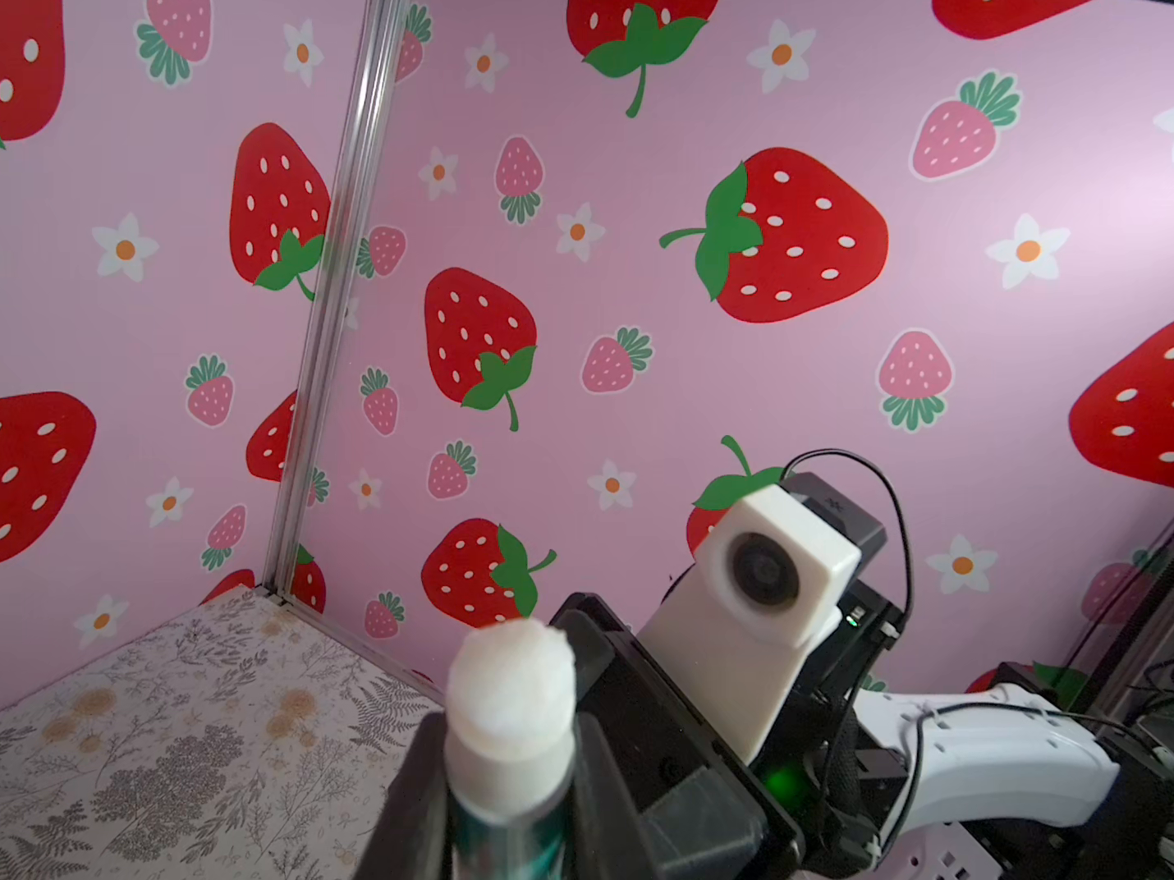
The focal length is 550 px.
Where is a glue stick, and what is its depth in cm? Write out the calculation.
Pixel: (528, 786)
Endpoints: (445, 755), (573, 757)
Span in the image = sqrt((573 - 445)**2 + (757 - 755)**2) = 128 px
True span ~ 1.6 cm
Depth = focal length * true span / span in the image = 550 * 1.6 / 128 = 6.9 cm
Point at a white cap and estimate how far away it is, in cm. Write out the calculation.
Pixel: (495, 708)
Endpoints: (447, 720), (573, 722)
Span in the image = sqrt((573 - 447)**2 + (722 - 720)**2) = 126 px
True span ~ 1.5 cm
Depth = focal length * true span / span in the image = 550 * 1.5 / 126 = 6.5 cm
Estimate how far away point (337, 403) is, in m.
0.831
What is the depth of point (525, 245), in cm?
68.7
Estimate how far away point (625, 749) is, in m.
0.190
